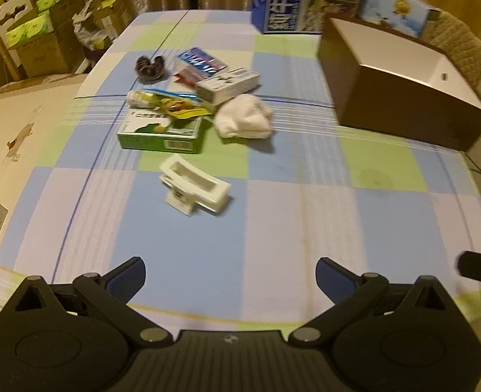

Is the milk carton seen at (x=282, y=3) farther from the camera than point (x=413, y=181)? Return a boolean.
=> true
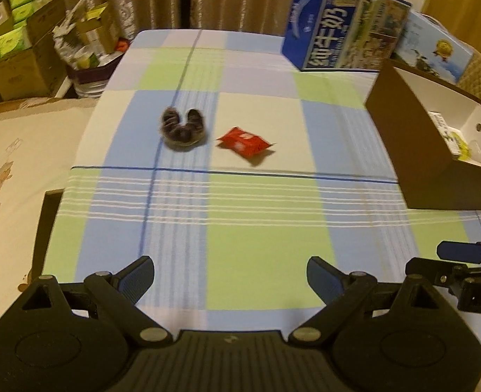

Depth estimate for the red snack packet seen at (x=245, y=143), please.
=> 33.1 cm
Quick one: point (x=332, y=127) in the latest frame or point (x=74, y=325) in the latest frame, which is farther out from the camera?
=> point (x=332, y=127) in the latest frame
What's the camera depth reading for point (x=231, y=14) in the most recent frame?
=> 123.1 cm
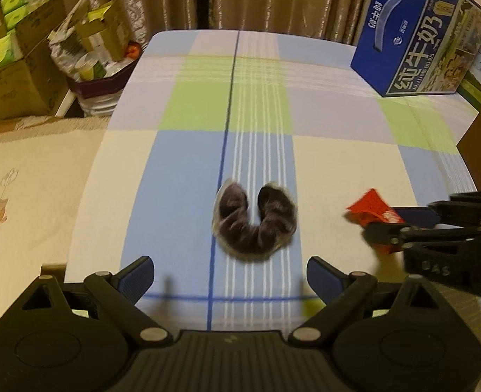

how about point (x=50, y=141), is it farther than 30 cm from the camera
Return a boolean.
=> true
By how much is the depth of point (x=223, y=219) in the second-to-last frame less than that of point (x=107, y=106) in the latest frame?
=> 47.8 cm
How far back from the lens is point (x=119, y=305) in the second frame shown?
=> 7.0 cm
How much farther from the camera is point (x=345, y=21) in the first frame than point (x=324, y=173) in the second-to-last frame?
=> 8.1 cm
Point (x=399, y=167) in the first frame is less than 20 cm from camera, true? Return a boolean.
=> false
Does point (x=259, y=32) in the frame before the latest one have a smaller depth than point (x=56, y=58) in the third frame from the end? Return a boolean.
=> false
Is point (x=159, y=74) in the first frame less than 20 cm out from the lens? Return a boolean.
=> false
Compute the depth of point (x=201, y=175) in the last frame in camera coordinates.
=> 24.1 cm
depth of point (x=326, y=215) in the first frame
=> 30.9 cm
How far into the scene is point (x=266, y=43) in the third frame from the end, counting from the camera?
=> 54.2 cm
